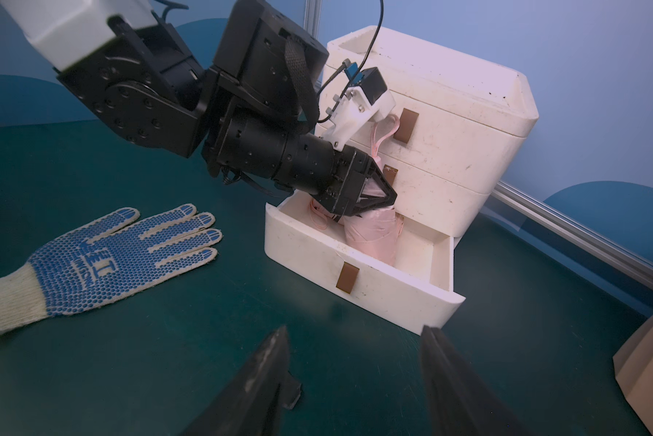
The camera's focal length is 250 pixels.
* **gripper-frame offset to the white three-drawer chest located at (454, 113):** 0.122 metres right, 0.053 metres up and 0.245 metres forward
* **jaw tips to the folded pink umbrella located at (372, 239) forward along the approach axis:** 0.227 metres
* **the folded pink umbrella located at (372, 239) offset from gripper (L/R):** 0.032 metres right
